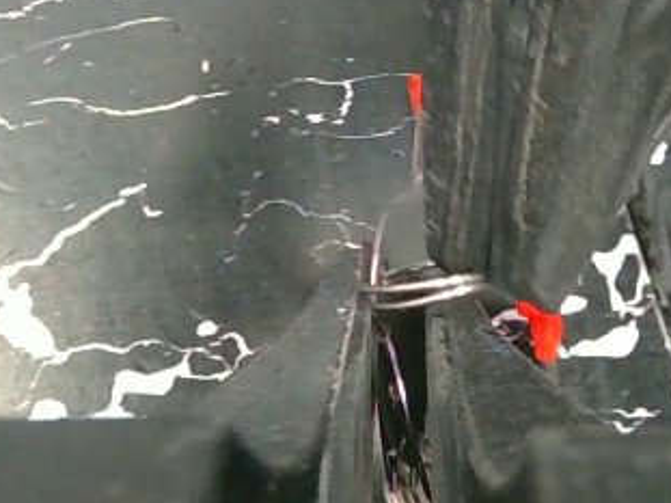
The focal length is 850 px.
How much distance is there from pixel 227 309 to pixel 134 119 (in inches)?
2.36

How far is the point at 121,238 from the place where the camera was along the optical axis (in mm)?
229

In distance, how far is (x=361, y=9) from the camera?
0.276m

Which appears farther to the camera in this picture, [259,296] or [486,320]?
[259,296]

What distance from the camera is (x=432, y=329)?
112mm

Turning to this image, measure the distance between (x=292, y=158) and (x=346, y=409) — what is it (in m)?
0.173

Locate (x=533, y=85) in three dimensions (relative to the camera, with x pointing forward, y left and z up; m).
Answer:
(0.090, -0.022, 0.018)

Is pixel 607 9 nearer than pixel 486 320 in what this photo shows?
Yes

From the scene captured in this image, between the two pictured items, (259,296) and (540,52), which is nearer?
(540,52)

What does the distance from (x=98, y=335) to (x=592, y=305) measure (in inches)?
5.79

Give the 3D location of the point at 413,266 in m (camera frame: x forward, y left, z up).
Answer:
(0.136, -0.013, -0.002)

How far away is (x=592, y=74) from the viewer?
86 millimetres

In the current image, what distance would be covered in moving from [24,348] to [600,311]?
16.6 cm

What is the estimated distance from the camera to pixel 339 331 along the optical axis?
10.7 cm

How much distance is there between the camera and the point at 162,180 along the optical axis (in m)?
0.238

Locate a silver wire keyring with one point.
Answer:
[428, 286]

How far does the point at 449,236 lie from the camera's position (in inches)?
4.19

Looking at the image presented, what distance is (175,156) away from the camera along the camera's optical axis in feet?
0.791
